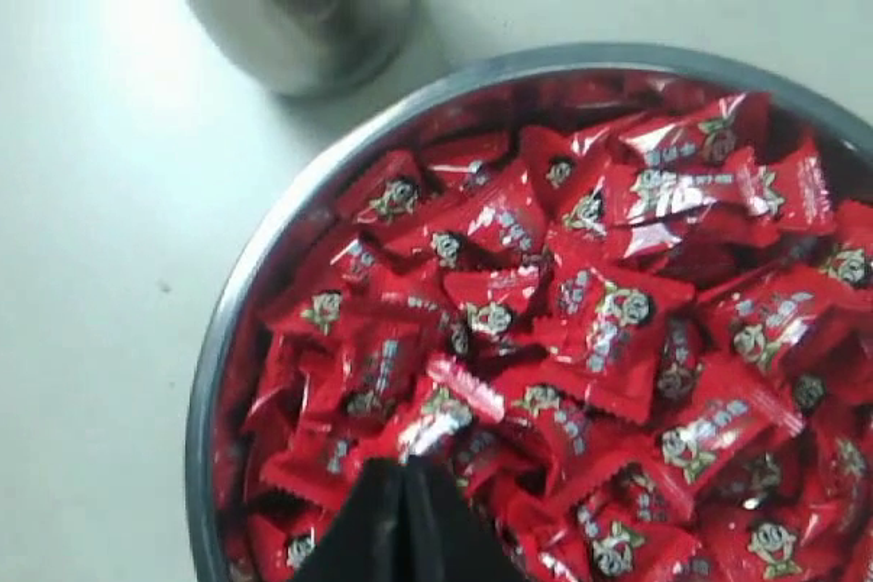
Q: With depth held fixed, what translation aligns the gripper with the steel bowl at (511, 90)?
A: right: 34 mm, then up: 60 mm
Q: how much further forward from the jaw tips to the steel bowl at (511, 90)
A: 129 mm
